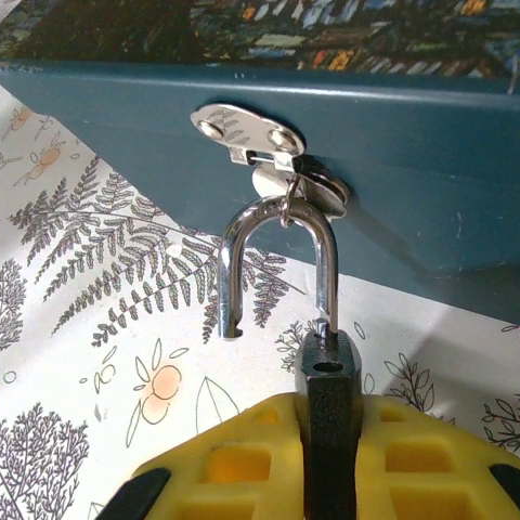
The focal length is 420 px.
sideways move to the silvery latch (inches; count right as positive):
-0.5
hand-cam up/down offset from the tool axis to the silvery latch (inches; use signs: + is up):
2.4
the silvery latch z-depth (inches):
2.7
